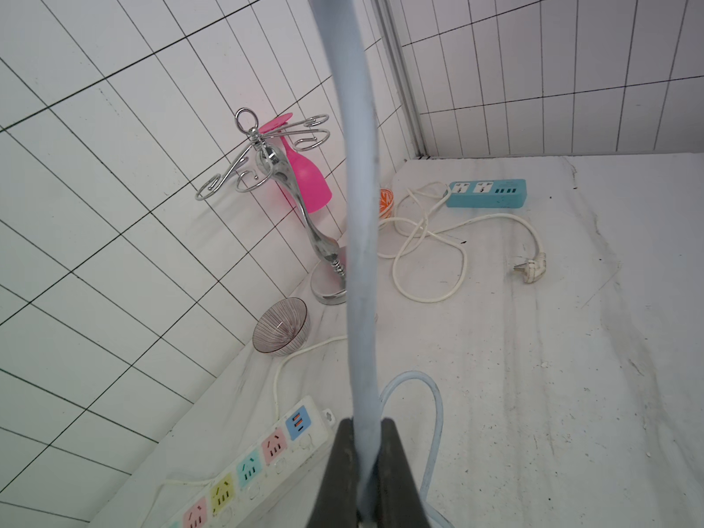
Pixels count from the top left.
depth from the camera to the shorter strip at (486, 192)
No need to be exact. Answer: 57 centimetres
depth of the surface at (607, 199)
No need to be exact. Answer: 48 centimetres
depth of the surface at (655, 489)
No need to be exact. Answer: 26 centimetres
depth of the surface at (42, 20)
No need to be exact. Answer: 38 centimetres
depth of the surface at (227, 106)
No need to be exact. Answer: 53 centimetres
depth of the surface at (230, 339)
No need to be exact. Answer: 62 centimetres
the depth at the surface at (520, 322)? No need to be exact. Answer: 41 centimetres
